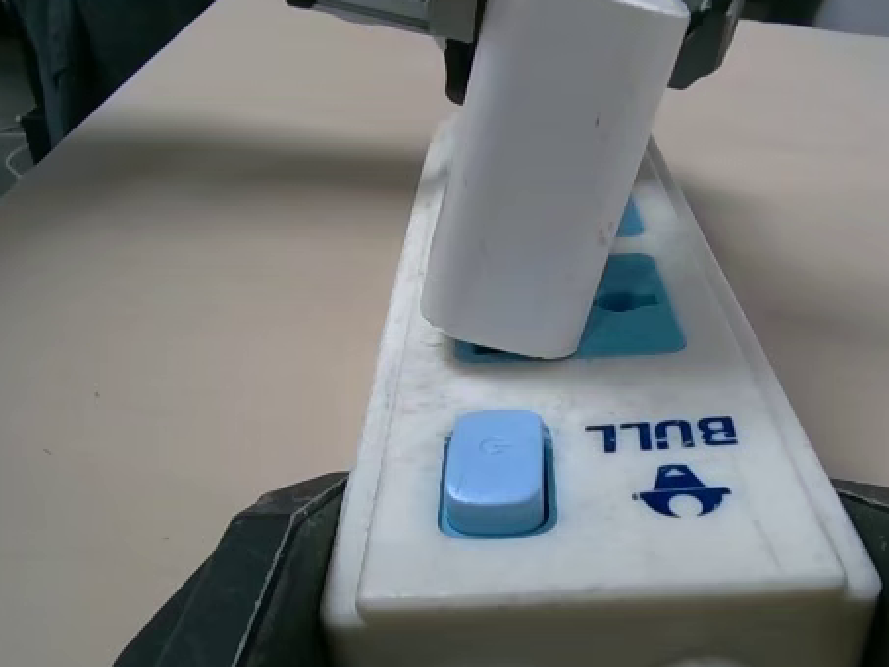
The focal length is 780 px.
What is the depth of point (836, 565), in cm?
7.4
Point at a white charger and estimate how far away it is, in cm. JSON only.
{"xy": [542, 152], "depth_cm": 8.9}
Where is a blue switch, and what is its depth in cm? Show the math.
Location: (491, 477)
Edge pixels: (444, 473), (546, 473)
Size in the image = 546 - 444 = 102 px
Real size ~ 1.1 cm
Depth = focal length * real size / size in the image = 780 * 1.1 / 102 = 8.4 cm
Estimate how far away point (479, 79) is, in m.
0.09
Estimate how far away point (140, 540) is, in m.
0.12
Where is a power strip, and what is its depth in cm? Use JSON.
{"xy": [587, 485], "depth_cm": 8.5}
